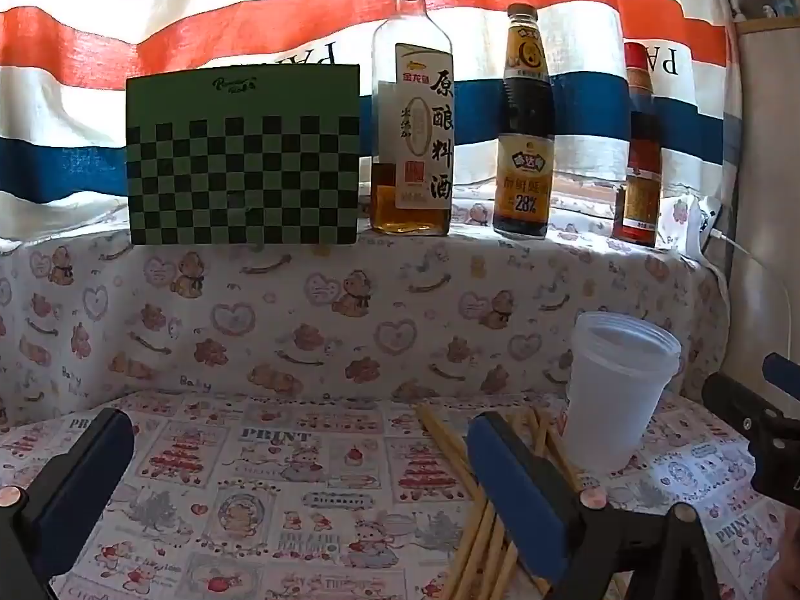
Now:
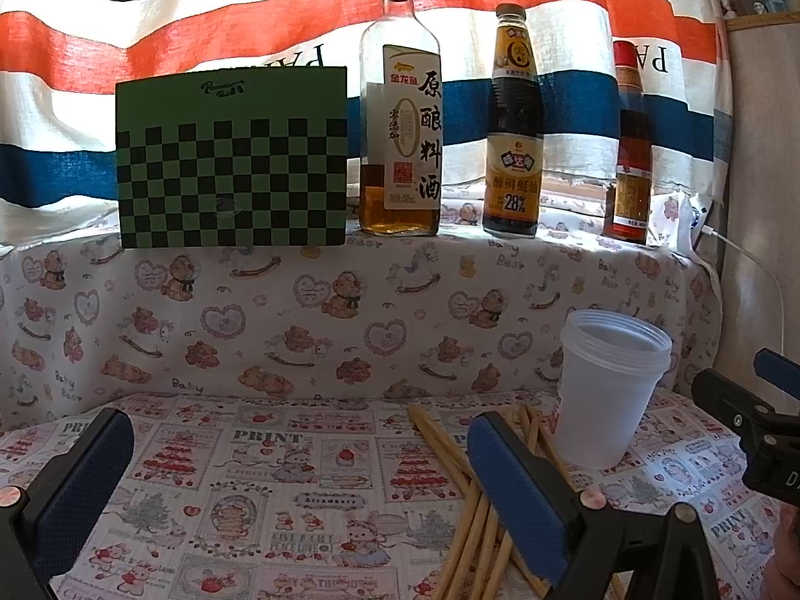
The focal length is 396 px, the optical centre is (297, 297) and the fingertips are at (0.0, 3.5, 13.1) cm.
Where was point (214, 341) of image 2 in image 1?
[223, 339]
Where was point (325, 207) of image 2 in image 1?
[337, 205]
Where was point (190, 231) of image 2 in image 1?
[200, 227]
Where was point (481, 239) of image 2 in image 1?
[491, 239]
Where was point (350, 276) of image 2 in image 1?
[360, 275]
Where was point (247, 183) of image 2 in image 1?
[258, 181]
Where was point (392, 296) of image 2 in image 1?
[403, 296]
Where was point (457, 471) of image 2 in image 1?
[465, 472]
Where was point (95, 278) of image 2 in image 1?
[104, 273]
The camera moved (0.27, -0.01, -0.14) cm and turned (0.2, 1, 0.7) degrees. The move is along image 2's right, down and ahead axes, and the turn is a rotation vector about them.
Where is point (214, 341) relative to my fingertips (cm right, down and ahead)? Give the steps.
In image 1: (223, 339)
Lens distortion: small
Corrected for the turn = (223, 339) rotated by (-0.2, -1, -0.7) degrees = (216, 341)
Disparity in x = 216 - 214 = 2 px, too small to triangulate
Depth by eye ≈ 32.4 cm
Right of the camera = (x - centre x) · depth / focal length = (214 - 297) · 32.4 / 396 = -6.8 cm
Down from the camera = (y - centre y) · depth / focal length = (341 - 297) · 32.4 / 396 = 3.6 cm
Offset = (right, down, depth) - fingertips = (-6.8, 3.6, 32.4) - (0.0, 3.5, 13.1) = (-6.8, 0.1, 19.3) cm
Between the fingers? no
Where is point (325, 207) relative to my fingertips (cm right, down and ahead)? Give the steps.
In image 1: (337, 205)
Lens distortion: small
Corrected for the turn = (337, 205) rotated by (-0.2, -1, -0.7) degrees = (329, 206)
Disparity in x = 329 - 325 = 4 px, too small to triangulate
Depth by eye ≈ 27.7 cm
Right of the camera ≈ 2.0 cm
Down from the camera ≈ -6.5 cm
Offset = (right, down, depth) - fingertips = (2.0, -6.5, 27.7) - (0.0, 3.5, 13.1) = (2.0, -10.0, 14.6) cm
Between the fingers? no
